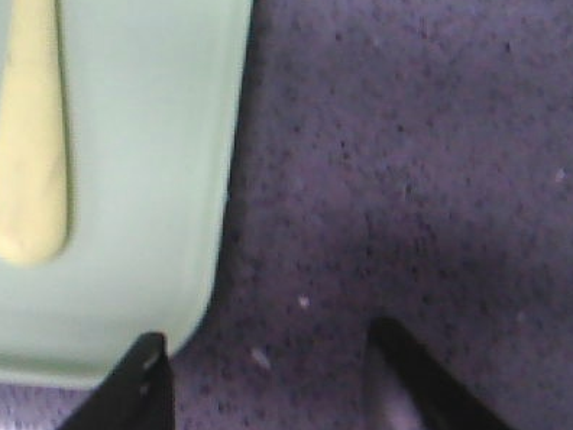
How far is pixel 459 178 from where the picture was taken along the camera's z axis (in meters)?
0.241

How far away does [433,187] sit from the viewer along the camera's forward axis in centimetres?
23.9

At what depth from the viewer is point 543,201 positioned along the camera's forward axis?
9.66 inches

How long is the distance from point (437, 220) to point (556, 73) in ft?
0.226

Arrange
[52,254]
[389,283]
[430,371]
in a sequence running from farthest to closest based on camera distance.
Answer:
1. [389,283]
2. [52,254]
3. [430,371]

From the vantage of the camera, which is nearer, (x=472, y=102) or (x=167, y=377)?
(x=167, y=377)

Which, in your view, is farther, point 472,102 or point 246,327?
point 472,102

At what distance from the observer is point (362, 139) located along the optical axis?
236mm

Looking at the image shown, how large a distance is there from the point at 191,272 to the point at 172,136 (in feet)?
0.145

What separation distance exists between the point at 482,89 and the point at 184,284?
12.1 cm

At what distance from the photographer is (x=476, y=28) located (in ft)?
0.813

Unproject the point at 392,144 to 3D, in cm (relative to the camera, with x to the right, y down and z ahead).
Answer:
(3.5, -2.4, 23.8)

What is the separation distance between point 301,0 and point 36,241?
116 mm

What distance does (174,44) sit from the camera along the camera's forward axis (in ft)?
0.744

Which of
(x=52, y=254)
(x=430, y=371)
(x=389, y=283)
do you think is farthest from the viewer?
(x=389, y=283)

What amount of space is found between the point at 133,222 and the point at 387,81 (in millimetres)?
96

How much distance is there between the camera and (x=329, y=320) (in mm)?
228

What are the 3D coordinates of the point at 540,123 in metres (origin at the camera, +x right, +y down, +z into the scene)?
(0.087, -0.031, 0.248)

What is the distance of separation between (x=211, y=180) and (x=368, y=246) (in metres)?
0.056

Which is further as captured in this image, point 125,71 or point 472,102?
point 472,102

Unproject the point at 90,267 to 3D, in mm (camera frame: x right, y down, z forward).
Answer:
(-59, 16, 215)

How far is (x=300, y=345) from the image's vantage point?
226 mm

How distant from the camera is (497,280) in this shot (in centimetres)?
24.0
